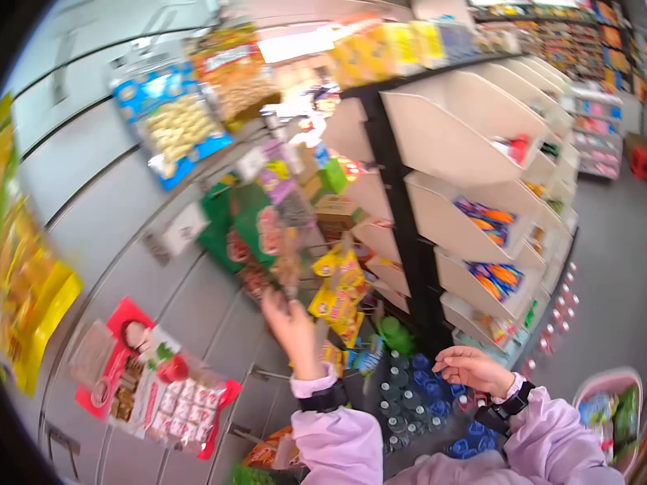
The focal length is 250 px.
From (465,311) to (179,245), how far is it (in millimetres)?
788

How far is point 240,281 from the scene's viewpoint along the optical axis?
1.396ft

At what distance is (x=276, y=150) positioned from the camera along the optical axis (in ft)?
1.83

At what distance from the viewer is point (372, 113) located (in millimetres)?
468

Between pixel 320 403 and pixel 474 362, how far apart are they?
248 mm

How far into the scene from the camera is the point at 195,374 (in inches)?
11.48

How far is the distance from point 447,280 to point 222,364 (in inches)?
23.46

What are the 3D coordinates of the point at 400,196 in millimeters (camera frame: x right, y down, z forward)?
(175, -106, 548)

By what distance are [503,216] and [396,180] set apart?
299mm

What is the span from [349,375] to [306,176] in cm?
134.5

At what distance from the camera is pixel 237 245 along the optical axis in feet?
1.36

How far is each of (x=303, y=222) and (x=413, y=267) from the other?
369mm

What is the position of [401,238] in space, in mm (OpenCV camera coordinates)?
(217, -11, 671)

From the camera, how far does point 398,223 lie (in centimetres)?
62.3

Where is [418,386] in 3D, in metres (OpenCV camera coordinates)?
(0.438, 0.709, 0.998)

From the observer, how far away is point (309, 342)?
322 mm

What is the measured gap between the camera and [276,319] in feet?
1.10

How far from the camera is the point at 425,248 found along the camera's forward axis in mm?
614
